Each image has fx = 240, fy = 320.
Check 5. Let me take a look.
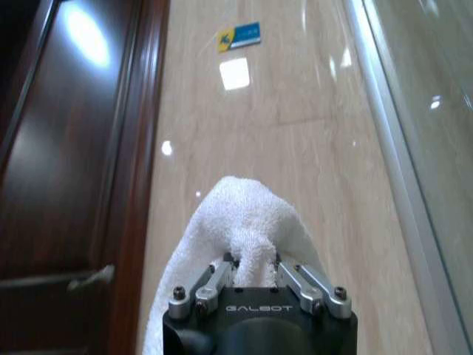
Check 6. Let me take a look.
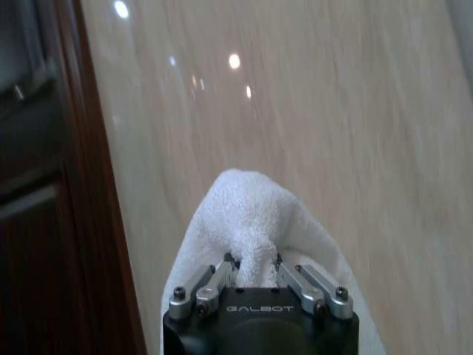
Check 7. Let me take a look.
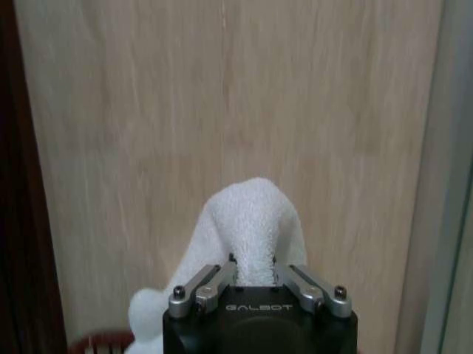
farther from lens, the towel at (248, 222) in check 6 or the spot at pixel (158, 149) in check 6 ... the spot at pixel (158, 149) in check 6
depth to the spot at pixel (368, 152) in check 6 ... 31.1 centimeters
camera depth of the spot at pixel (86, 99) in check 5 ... 83.8 centimeters
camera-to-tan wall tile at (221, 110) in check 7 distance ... 29.9 centimeters
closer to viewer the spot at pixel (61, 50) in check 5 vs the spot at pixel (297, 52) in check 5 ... the spot at pixel (297, 52) in check 5
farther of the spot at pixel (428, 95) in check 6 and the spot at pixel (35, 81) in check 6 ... the spot at pixel (35, 81) in check 6
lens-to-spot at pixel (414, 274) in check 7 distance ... 32.0 centimeters
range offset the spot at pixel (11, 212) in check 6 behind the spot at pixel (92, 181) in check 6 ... 18.1 centimeters
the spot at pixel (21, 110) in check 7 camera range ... 28.7 centimeters
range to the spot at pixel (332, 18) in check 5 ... 66.7 centimeters
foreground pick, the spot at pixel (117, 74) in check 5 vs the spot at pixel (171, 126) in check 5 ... the spot at pixel (171, 126) in check 5
